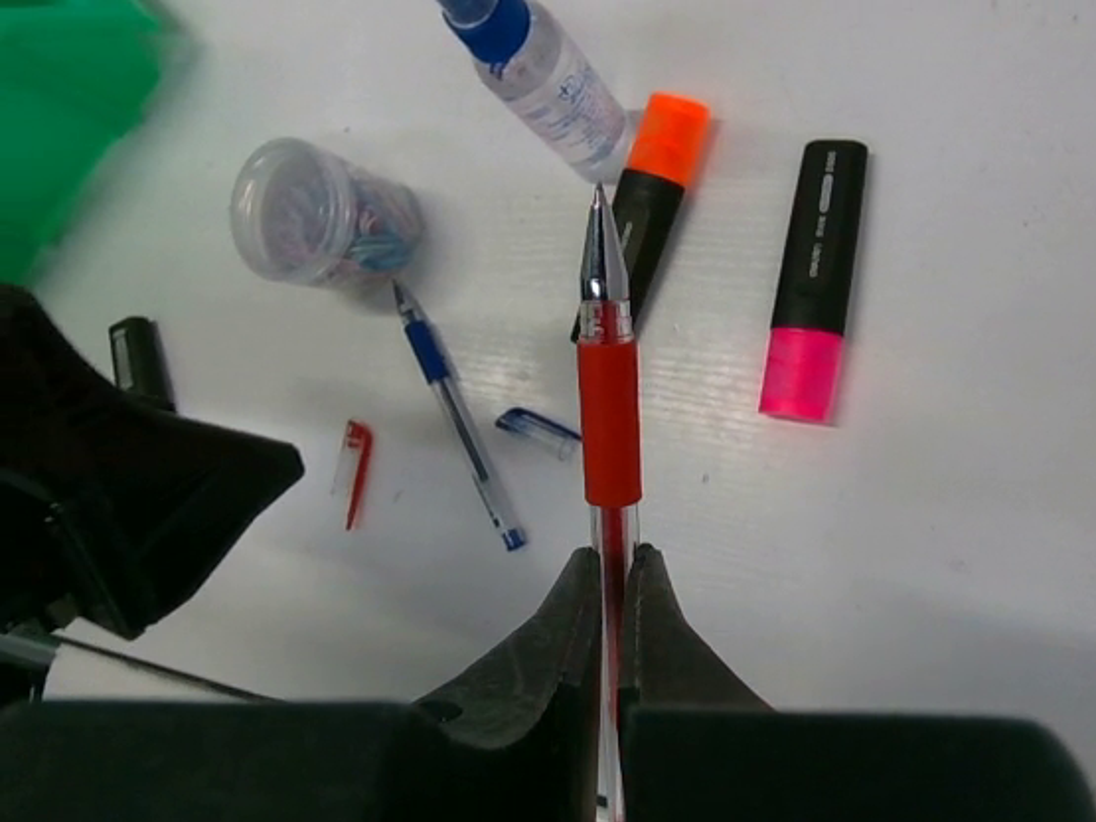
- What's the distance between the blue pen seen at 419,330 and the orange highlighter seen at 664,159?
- about 13.1 centimeters
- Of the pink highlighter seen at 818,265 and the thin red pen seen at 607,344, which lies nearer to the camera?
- the thin red pen
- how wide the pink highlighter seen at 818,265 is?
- about 2.5 centimeters
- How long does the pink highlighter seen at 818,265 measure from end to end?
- about 10.4 centimeters
